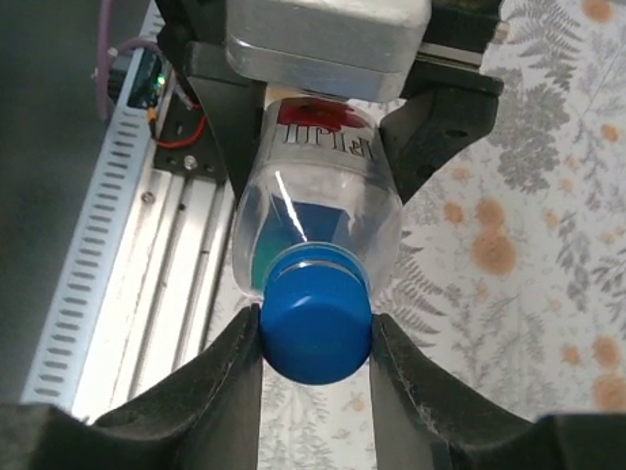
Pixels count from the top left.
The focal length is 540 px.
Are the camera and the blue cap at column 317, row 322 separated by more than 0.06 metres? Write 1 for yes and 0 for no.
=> 1
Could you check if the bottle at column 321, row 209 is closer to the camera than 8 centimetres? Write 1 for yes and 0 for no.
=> 0
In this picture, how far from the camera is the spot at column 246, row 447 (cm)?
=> 11.0 centimetres
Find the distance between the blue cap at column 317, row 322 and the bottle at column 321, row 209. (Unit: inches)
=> 2.0 inches
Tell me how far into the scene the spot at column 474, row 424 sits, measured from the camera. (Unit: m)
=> 0.070 metres
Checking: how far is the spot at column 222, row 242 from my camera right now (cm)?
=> 49.4 centimetres
